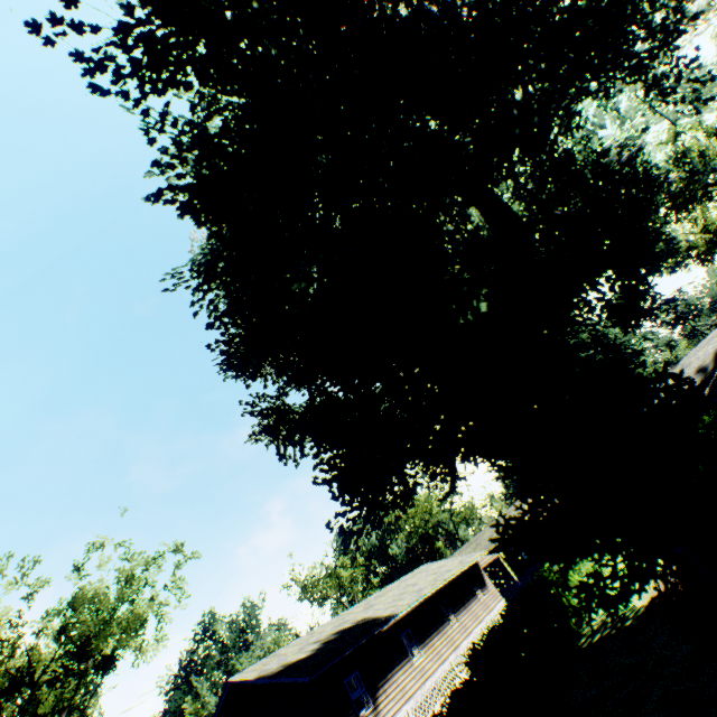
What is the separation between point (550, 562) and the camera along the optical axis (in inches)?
448

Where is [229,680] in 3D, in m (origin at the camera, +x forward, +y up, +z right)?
(19.08, -17.14, -6.89)

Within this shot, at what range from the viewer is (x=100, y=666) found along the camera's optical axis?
25.2 m

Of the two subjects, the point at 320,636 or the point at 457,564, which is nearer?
the point at 320,636

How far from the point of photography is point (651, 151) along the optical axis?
61.3ft

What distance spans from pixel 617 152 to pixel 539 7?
10283 mm

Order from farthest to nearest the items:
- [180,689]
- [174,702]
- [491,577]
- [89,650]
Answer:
[180,689] > [174,702] > [491,577] > [89,650]

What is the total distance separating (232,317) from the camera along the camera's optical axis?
18.7m

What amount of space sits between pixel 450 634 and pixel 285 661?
11.4 m

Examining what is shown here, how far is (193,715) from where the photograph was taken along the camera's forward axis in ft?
213

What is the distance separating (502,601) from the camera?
1163 inches

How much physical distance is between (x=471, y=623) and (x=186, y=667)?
8373 cm

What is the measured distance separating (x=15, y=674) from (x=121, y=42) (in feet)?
101

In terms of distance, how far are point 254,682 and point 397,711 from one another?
7307 millimetres

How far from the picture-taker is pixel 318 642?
67.2ft

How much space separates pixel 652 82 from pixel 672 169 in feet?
29.5

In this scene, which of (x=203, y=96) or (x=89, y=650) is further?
(x=89, y=650)

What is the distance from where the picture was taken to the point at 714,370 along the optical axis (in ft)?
80.0

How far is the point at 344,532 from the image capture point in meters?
18.5

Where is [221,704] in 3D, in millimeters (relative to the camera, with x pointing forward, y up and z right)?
(19359, -18664, -7411)

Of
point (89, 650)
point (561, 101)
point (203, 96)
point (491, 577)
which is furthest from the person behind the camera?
point (491, 577)

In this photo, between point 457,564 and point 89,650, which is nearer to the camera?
point 89,650

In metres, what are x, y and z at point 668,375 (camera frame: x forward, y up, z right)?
(12.16, -0.59, 10.51)
